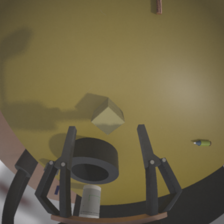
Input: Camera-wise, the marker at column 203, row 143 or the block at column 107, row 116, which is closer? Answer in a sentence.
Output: Depth-wise, of the marker at column 203, row 143 and the block at column 107, row 116, the nearer is the block.
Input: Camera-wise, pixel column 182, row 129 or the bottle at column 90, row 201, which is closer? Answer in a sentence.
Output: Depth-wise, of pixel column 182, row 129 and the bottle at column 90, row 201, the nearer is pixel column 182, row 129.
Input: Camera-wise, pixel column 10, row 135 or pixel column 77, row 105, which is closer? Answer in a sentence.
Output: Depth-wise, of pixel column 10, row 135 and pixel column 77, row 105, the nearer is pixel column 77, row 105.
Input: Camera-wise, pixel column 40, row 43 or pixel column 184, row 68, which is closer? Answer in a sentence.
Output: Depth-wise, of pixel column 40, row 43 and pixel column 184, row 68, the nearer is pixel column 40, row 43.
